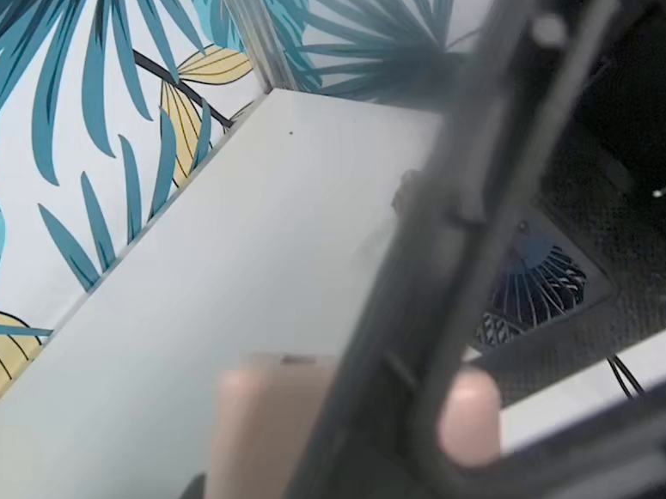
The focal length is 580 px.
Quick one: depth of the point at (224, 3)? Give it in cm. 73.4 cm
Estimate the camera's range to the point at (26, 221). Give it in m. 0.594 m
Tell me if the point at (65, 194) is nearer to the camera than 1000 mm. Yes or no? Yes
